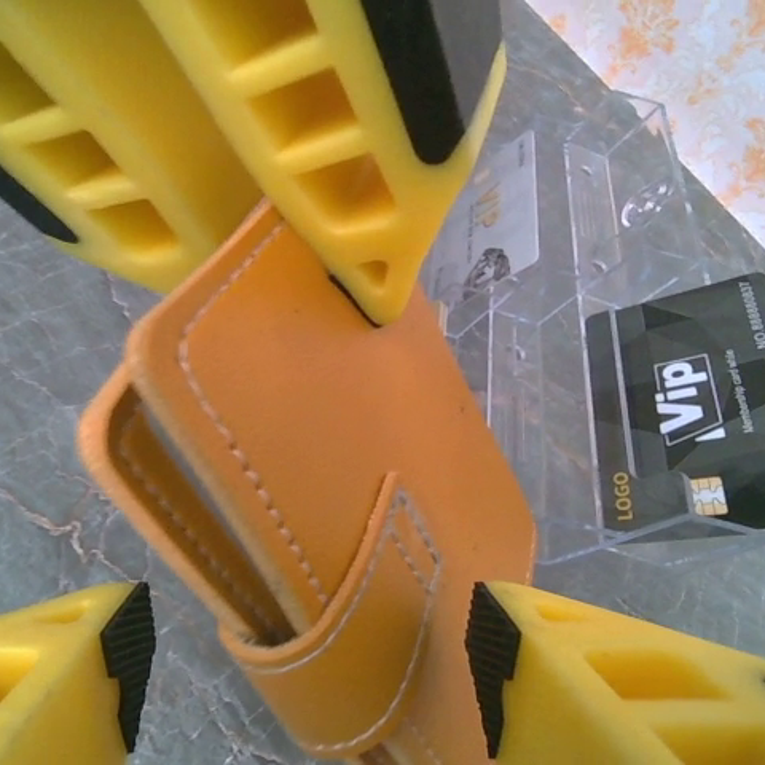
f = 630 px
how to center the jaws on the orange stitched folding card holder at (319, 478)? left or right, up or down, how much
right: 0.1 cm / up: 2.6 cm

